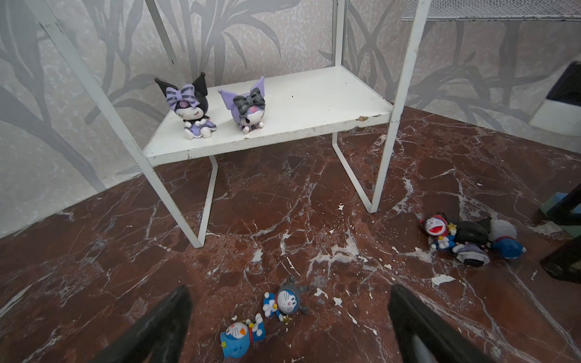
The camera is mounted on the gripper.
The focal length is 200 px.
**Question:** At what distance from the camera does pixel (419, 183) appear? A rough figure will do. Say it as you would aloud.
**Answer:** fifteen inches

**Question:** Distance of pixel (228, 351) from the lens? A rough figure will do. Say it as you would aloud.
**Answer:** eight inches

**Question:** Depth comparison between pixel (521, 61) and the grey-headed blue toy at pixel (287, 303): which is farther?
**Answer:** pixel (521, 61)

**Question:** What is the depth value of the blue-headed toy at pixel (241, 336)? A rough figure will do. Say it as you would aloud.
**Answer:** eight inches

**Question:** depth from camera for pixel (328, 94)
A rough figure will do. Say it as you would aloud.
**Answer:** eleven inches

